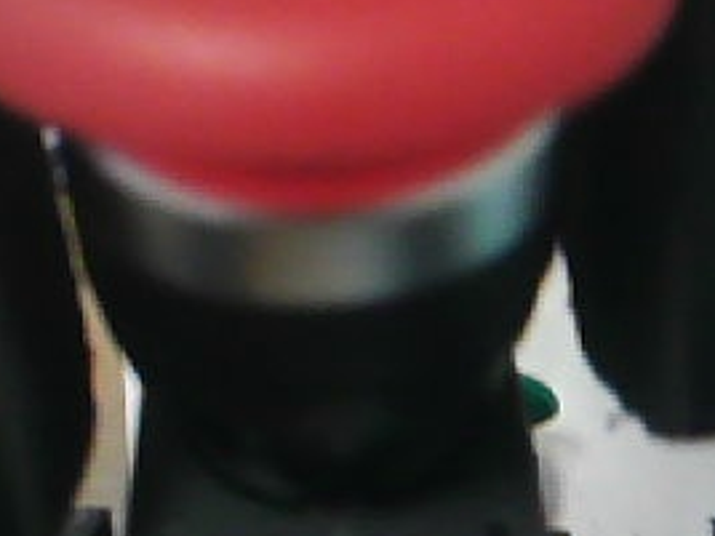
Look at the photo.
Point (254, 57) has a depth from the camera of 6.0 cm.
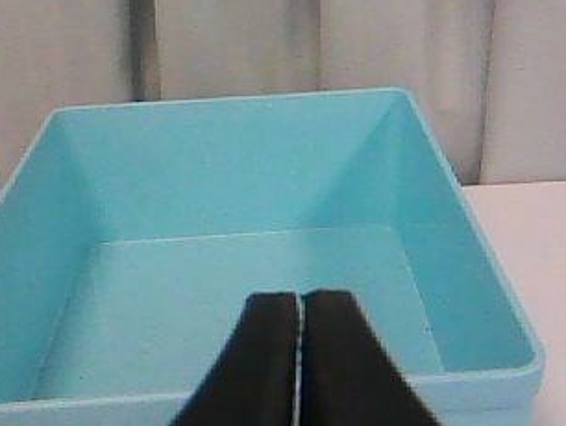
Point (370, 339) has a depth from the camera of 10.0 cm.
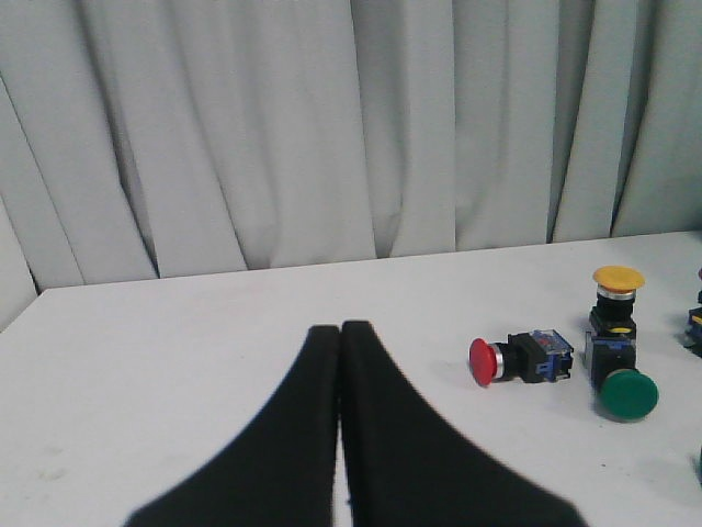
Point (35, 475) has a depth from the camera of 38.3 cm.
